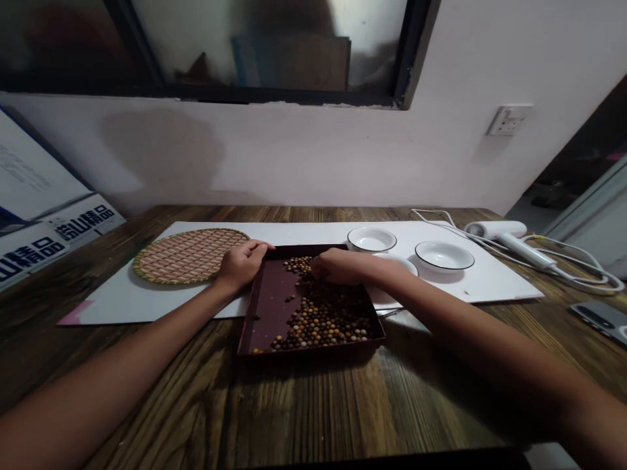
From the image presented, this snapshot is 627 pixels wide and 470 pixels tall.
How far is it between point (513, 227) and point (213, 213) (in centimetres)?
87.9

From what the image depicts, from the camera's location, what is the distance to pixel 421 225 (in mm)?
571

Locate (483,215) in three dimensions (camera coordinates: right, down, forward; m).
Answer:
(0.619, -0.094, 0.690)

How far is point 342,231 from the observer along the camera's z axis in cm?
56.7

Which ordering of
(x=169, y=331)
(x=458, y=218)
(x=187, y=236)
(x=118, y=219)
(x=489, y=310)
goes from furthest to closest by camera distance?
1. (x=118, y=219)
2. (x=458, y=218)
3. (x=187, y=236)
4. (x=489, y=310)
5. (x=169, y=331)

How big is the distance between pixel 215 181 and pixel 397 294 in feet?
2.22

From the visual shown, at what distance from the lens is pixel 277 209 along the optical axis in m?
0.72

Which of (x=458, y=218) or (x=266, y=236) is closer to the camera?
(x=266, y=236)

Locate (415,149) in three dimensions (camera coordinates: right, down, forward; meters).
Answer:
(0.305, -0.341, 0.587)

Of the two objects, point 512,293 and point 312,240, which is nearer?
point 512,293

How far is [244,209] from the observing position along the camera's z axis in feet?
2.37

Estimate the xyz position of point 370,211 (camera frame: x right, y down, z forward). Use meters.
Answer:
(0.203, -0.112, 0.707)

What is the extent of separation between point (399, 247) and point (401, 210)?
30.4 cm

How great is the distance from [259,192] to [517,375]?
2.446 ft

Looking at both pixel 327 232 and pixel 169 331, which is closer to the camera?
pixel 169 331

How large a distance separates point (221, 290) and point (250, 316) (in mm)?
71

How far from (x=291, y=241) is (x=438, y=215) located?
0.52m

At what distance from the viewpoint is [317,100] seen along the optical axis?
53.6 cm

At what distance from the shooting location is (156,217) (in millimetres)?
661

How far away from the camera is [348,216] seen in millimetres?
669

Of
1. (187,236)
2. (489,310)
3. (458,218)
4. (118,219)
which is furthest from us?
(118,219)

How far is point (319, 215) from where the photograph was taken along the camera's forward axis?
67.9cm

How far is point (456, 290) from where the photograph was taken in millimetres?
366
